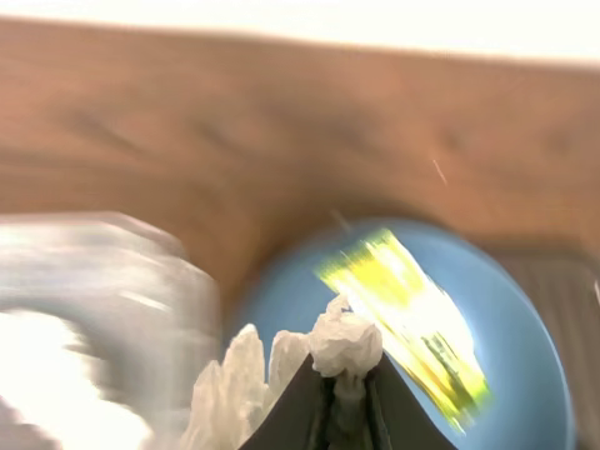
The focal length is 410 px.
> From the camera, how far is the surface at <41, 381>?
About 25.1 centimeters
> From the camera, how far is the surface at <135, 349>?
About 26.0 centimeters
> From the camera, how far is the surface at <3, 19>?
About 34.1 centimeters
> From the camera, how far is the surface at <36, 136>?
About 30.9 centimeters
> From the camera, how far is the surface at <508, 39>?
About 37.0 centimeters
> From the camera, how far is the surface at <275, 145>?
About 32.2 centimeters
